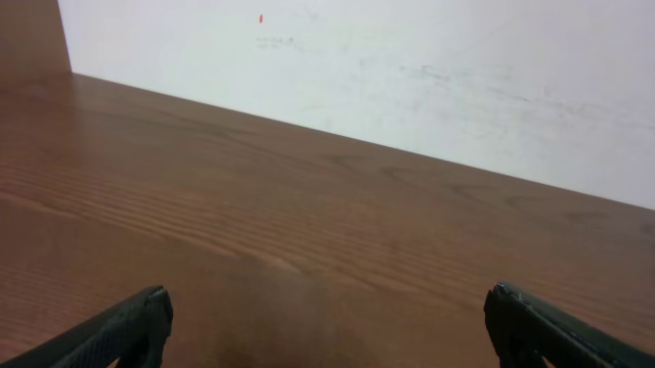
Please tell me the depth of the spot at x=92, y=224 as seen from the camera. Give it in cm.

31.6 cm

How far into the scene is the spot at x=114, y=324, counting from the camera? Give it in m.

0.070 m

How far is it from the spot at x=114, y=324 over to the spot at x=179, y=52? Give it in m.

0.583 m

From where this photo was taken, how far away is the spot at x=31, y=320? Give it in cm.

23.1 cm

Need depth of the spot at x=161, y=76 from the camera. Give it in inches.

22.8 in

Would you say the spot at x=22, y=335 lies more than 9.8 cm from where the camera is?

Yes

